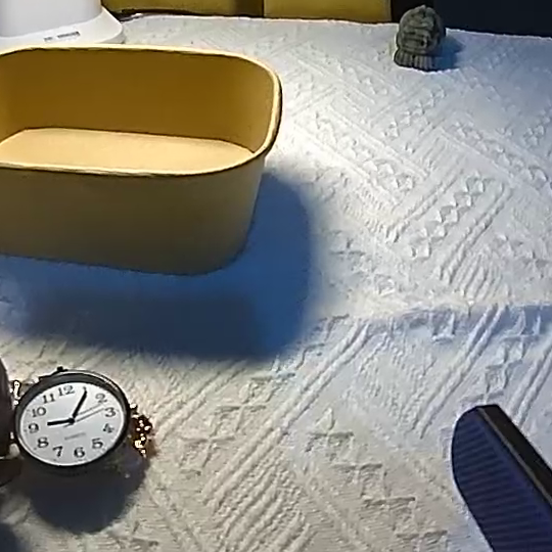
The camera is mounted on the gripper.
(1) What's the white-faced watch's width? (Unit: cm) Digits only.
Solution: 4.5
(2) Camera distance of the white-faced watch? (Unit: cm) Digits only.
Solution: 19.5
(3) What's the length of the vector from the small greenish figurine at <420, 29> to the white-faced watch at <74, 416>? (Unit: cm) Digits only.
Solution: 35.3
